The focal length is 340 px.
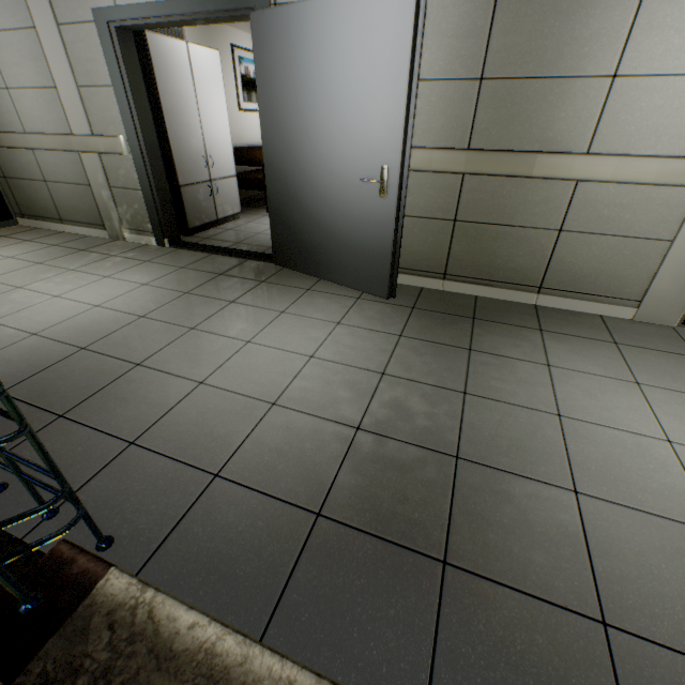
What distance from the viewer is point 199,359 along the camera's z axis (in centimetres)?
229

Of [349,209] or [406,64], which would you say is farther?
[349,209]

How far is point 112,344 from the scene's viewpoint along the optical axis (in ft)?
7.95

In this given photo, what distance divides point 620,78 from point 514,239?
3.69ft

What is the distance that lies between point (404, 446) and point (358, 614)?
28.8 inches

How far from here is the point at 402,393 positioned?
202 cm

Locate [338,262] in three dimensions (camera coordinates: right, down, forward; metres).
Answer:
(-0.03, -0.74, 3.18)

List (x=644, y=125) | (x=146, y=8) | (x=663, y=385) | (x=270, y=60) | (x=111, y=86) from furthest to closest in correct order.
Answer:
(x=111, y=86), (x=146, y=8), (x=270, y=60), (x=644, y=125), (x=663, y=385)

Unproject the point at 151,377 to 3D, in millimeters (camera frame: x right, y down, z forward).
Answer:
(-1180, 215, 2115)

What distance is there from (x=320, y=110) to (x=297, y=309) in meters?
1.55

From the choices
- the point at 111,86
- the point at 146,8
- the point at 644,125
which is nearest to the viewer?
the point at 644,125

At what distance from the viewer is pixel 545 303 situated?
3.03 metres

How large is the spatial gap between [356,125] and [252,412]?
7.12 ft

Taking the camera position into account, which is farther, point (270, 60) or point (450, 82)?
point (270, 60)

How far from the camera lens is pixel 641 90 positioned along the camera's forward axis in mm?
2197

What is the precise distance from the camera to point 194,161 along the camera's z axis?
14.6ft

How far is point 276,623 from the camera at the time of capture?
1085mm

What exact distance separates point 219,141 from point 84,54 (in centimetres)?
164

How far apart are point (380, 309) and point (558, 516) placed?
1906 millimetres

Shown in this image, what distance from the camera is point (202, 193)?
471 centimetres

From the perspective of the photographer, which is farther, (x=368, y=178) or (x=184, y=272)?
(x=184, y=272)

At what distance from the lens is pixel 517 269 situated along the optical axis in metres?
2.99

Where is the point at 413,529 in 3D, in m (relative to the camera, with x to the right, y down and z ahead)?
(0.28, 0.73, 1.34)
